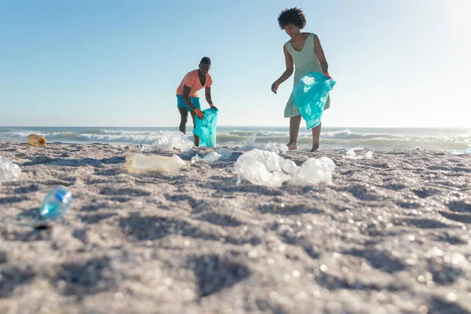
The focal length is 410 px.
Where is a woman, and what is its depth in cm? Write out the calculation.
Pixel: (303, 64)
Endpoints: (297, 8), (311, 151)
Apparent size = sqrt((311 - 297)^2 + (151 - 8)^2) = 144 px
Real size: about 172.9 cm
Depth = focal length * real size / apparent size = 410 * 172.9 / 144 = 492.3 cm
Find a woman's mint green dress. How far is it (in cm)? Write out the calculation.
Pixel: (302, 69)
Endpoints: (296, 115), (310, 33)
Apparent size = sqrt((310 - 296)^2 + (115 - 33)^2) = 83 px
Real size: about 101.5 cm
Depth = focal length * real size / apparent size = 410 * 101.5 / 83 = 501.4 cm
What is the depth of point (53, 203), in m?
2.37
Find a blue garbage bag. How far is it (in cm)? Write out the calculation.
Pixel: (312, 96)
Endpoints: (308, 129), (317, 72)
Apparent size = sqrt((317 - 308)^2 + (129 - 72)^2) = 58 px
Real size: about 65.8 cm
Depth = focal length * real size / apparent size = 410 * 65.8 / 58 = 465.1 cm
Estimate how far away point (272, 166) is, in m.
3.08
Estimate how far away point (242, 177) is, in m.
3.03
